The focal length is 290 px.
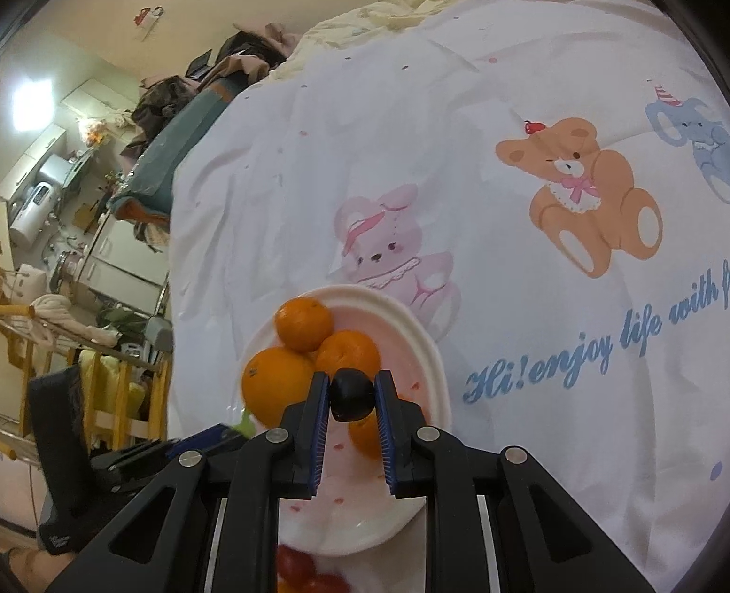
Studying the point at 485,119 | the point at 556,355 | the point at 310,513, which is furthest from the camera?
the point at 485,119

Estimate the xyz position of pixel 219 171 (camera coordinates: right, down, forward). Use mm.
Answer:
(-251, -223, 429)

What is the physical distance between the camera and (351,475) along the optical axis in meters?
0.174

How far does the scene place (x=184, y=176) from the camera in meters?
0.410

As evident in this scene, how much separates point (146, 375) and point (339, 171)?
216.5 cm

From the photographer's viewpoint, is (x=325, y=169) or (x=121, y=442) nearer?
(x=325, y=169)

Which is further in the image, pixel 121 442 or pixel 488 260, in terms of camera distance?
pixel 121 442

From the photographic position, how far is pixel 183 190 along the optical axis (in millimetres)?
402

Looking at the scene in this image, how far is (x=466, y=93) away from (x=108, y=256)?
2.625 metres

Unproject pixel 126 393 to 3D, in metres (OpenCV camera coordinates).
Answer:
(-1.298, 0.517, 1.119)

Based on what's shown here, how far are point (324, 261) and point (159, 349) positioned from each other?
1829 millimetres

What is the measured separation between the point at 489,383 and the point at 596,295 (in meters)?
0.079

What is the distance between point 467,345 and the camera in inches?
6.27

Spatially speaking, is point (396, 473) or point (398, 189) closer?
point (396, 473)

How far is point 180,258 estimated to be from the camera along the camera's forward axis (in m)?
0.386

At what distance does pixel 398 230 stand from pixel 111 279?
2511mm

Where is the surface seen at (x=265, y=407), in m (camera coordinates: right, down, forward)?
(-0.068, 0.076, 0.181)

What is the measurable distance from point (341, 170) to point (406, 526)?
32.4 cm

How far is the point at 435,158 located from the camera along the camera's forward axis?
223mm

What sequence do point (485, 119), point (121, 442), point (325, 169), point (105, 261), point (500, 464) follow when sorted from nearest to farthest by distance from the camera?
point (500, 464) < point (485, 119) < point (325, 169) < point (121, 442) < point (105, 261)

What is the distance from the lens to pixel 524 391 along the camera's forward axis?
5.05 inches

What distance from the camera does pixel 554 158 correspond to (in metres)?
0.160

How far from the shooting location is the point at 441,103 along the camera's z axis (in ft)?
0.795
